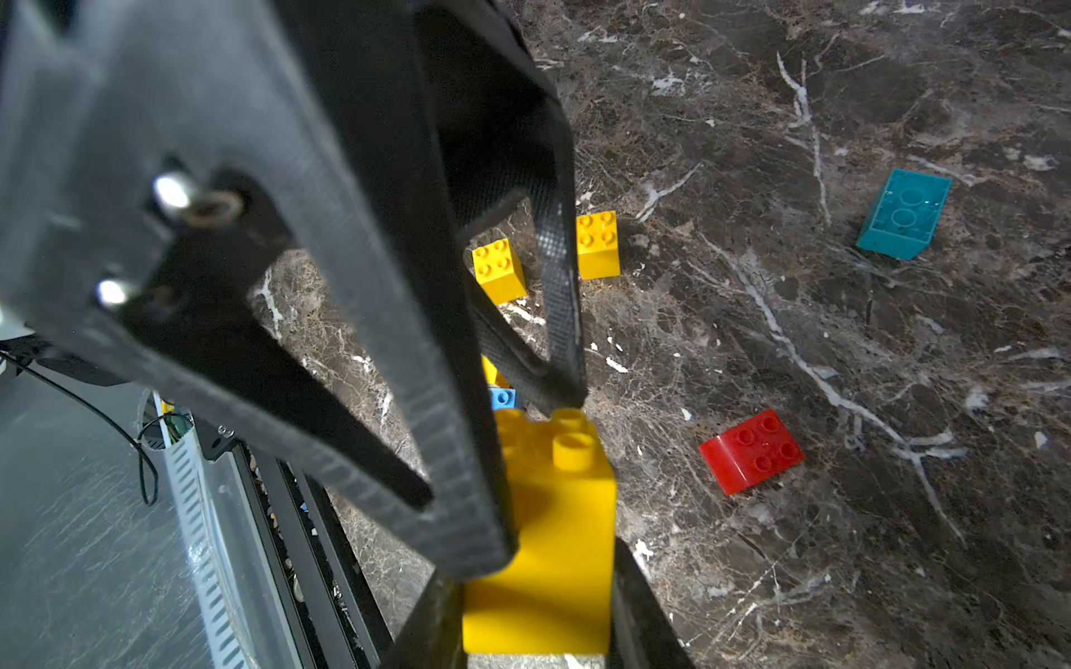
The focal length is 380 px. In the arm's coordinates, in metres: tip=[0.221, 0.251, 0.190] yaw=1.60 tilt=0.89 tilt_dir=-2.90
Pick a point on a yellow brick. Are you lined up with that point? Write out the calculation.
Yellow brick: at (556, 522)
Going straight down, the gripper lands at: (532, 558)
Offset right in the picture ≈ 0.010 m
Offset up in the picture ≈ 0.008 m
Picture right, in the arm's axes = (cos(yaw), sin(yaw)) = (cos(1.60), sin(1.60)) = (-0.029, 1.000)
Picture up, in the arm's axes = (-sin(yaw), cos(yaw)) = (-1.000, -0.029)
Move = offset right × picture right + offset up × picture up = 0.010 × (-0.029, 1.000) + 0.008 × (-1.000, -0.029) = (-0.008, 0.010) m
New position = tip + move = (0.221, 0.251) + (-0.008, 0.010) = (0.213, 0.261) m
Length of the move = √((-0.008)² + 0.010²) = 0.013 m
Lined up (within 0.02 m)? 0.013 < 0.02, so yes
